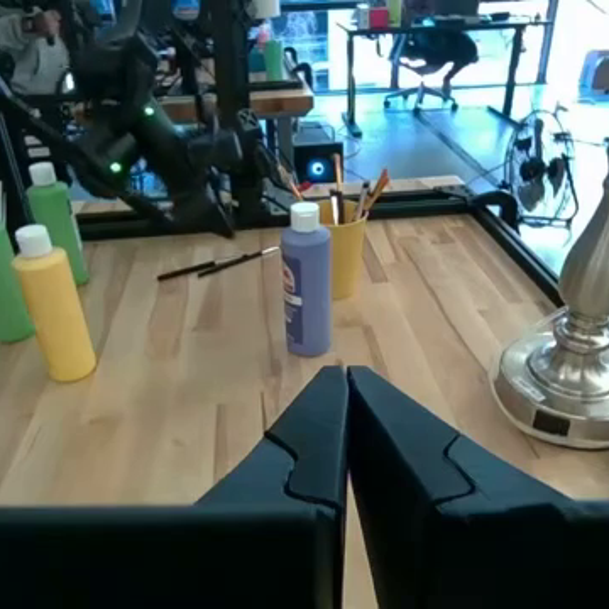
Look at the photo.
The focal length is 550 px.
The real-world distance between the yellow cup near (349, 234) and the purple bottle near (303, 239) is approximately 12.7 cm.
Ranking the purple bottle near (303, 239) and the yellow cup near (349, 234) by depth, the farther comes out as the yellow cup.
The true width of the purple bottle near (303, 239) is 4.8 cm.
